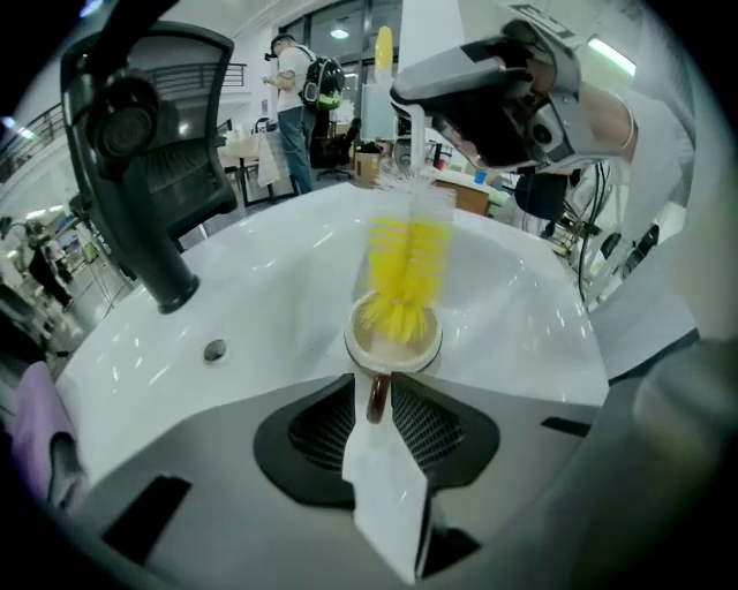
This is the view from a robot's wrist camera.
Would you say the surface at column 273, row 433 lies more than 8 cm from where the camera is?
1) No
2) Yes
1) No
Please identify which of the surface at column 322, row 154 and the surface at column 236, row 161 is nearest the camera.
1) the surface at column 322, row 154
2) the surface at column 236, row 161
2) the surface at column 236, row 161
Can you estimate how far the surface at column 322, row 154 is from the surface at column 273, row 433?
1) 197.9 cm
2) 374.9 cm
2) 374.9 cm
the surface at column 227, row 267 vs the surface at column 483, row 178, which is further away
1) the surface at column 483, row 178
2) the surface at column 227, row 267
1) the surface at column 483, row 178
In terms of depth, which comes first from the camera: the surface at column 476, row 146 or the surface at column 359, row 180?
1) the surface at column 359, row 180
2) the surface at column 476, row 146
2) the surface at column 476, row 146
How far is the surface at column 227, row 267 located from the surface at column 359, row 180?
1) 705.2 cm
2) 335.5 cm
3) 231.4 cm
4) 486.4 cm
2) 335.5 cm
